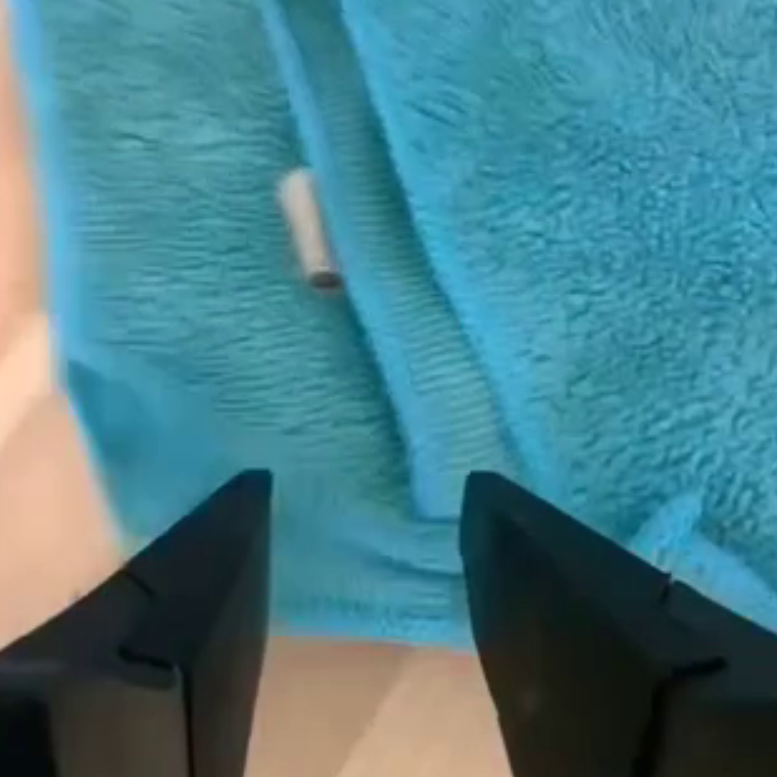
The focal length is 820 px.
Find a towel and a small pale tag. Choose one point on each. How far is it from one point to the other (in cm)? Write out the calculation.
Towel: pixel (541, 265), depth ≈ 14.1 cm
Small pale tag: pixel (308, 230), depth ≈ 14.3 cm
Gap across the image ≈ 4.1 cm
Depth gap = 14.3 - 14.1 = 0.2 cm
Distance = √(gap across the image² + depth gap²) = √(4.1² + 0.2²) = 4.1 cm
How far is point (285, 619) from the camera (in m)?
0.136
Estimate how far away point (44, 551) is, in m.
0.142
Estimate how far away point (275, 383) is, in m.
0.138
